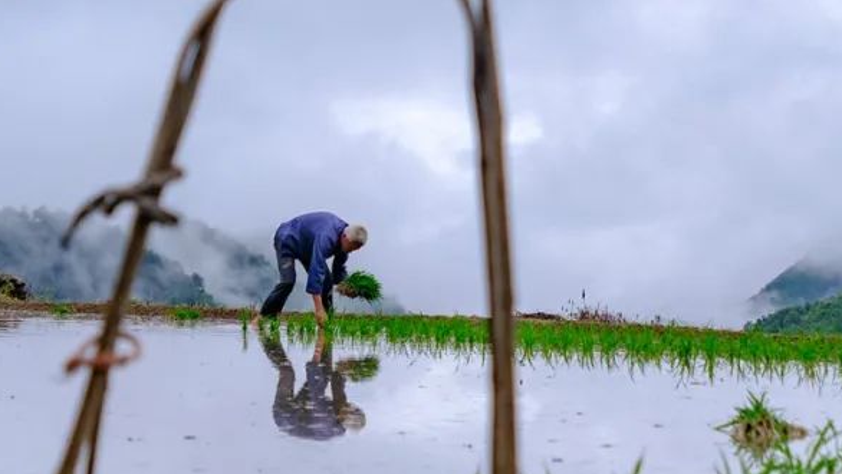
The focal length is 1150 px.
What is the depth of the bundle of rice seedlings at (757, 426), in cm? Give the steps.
Edge pixels: (749, 396), (805, 438)
Actual size ≈ 29.7 cm
Size in pixels = √((805 − 749)² + (438 − 396)²) = 70 px
Depth = focal length × actual size ÷ size in pixels = 1150 × 29.7 ÷ 70 = 487.9 cm
